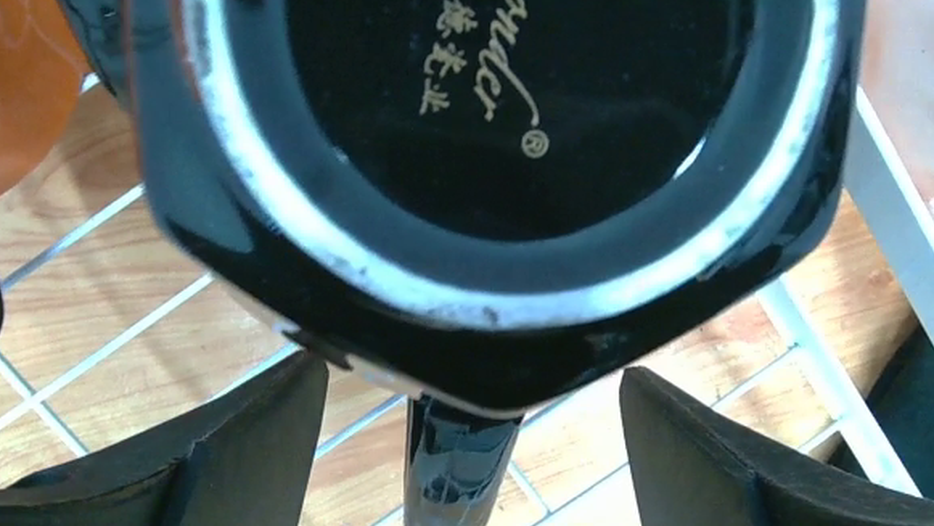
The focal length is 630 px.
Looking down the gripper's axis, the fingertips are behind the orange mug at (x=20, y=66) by 0.032 meters.
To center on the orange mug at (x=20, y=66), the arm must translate left.
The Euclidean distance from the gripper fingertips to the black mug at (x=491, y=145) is 0.110 meters.
